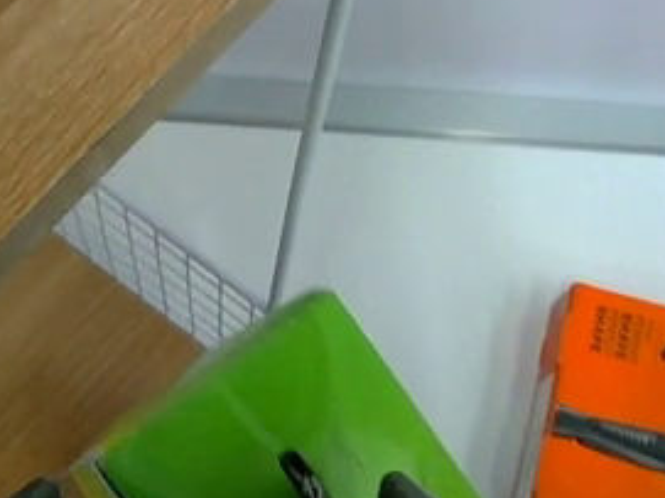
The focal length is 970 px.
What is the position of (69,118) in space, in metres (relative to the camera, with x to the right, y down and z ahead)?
(-0.032, -0.016, 0.117)

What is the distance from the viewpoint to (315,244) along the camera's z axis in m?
0.398

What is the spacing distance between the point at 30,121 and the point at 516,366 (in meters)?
0.298

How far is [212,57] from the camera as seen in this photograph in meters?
0.130

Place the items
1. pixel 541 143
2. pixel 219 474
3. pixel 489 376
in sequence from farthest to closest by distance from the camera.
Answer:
pixel 541 143
pixel 489 376
pixel 219 474

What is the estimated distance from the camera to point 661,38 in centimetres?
43.2

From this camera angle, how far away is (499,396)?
0.380 meters

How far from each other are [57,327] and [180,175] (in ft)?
0.283

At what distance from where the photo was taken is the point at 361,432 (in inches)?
6.46

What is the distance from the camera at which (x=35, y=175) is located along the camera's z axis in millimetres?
113

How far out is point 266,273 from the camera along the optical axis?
38.9 centimetres

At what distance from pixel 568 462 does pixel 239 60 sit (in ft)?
0.726

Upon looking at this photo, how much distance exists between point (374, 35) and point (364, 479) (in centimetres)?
29.8

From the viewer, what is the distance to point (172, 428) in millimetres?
155

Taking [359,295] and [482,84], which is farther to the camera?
[482,84]

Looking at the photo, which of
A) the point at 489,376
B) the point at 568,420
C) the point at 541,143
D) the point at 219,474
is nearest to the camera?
the point at 219,474

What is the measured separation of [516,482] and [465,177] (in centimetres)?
13.2

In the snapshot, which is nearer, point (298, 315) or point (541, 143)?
point (298, 315)

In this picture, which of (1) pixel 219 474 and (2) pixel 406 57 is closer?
(1) pixel 219 474

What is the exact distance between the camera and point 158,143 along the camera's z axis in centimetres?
40.6

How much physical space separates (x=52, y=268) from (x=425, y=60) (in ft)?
0.620

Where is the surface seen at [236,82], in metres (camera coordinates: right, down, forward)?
(-0.044, -0.074, 0.440)

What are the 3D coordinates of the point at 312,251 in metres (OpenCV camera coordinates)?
(-0.009, 0.002, 0.396)
